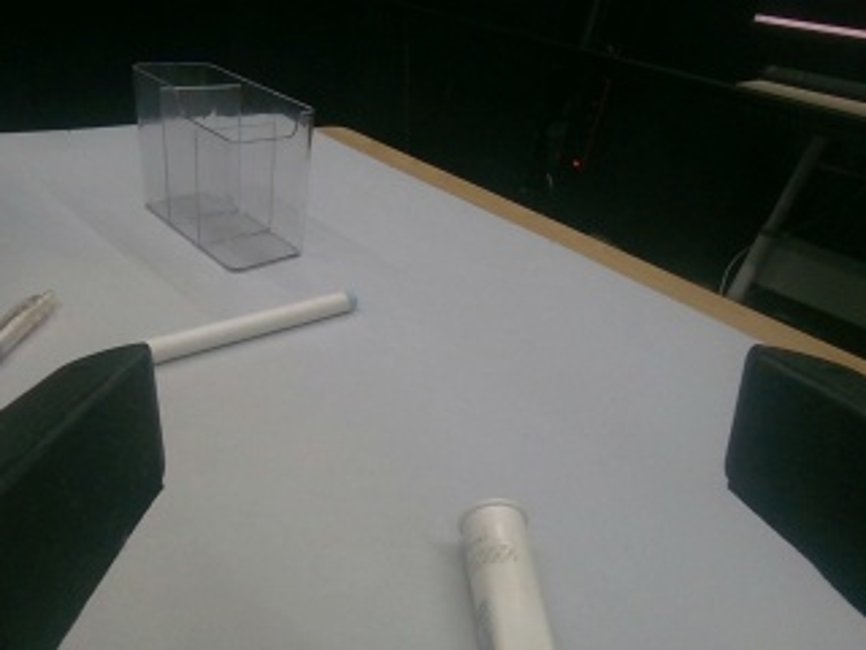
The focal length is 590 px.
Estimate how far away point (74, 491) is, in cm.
6.7
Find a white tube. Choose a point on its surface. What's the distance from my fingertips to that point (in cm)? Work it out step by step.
Where the fingertips would meet: pixel (425, 370), depth ~ 11.2 cm
White tube: pixel (512, 624), depth ~ 18.2 cm
Forward = object depth - fingertip depth = 18.2 - 11.2 = 7.0 cm
Right of the fingertips ~ 3.3 cm
Down from the fingertips ~ 8.4 cm
Distance = sqrt(forward**2 + right**2 + down**2) = sqrt(7.0**2 + 3.3**2 + 8.4**2) = 11.4 cm
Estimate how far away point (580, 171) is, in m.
2.187
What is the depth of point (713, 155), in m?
1.733
